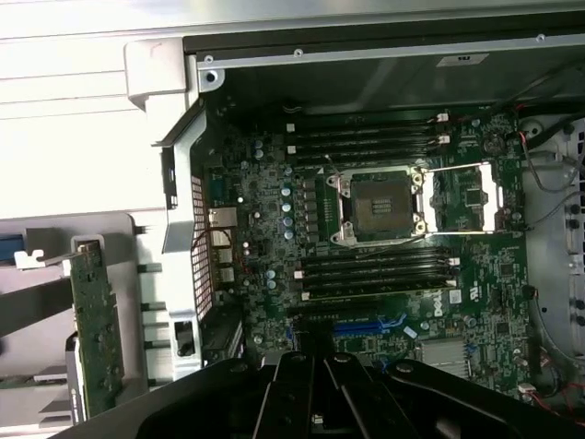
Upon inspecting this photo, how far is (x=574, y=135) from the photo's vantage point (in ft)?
1.193

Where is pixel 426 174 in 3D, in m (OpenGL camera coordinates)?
(0.126, 0.042, -0.343)

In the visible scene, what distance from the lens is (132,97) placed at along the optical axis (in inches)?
8.04

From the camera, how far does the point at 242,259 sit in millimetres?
345

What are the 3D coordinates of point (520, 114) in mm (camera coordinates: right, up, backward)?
(228, 105, -361)

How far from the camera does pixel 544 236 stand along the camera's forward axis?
0.366m

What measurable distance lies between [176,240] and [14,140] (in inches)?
11.07

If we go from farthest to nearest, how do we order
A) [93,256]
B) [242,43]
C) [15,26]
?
[15,26], [93,256], [242,43]

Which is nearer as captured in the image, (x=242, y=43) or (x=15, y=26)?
(x=242, y=43)

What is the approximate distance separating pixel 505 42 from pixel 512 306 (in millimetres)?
259

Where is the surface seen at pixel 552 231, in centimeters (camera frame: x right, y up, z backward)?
(26.6, -1.3, -36.7)

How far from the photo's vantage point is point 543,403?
1.158ft

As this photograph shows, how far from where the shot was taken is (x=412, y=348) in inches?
13.92

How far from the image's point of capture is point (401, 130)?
34.8 centimetres

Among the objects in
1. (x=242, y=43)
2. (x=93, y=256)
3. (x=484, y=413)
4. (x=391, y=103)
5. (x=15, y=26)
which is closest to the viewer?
(x=484, y=413)

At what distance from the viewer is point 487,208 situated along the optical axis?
1.004ft

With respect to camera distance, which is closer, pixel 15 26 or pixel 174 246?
pixel 174 246

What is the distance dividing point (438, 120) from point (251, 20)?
206mm

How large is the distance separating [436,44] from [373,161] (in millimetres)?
154

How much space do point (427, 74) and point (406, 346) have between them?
0.248 m

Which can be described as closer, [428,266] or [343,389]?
[343,389]

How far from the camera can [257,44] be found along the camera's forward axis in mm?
199

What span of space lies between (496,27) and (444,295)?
0.239 meters
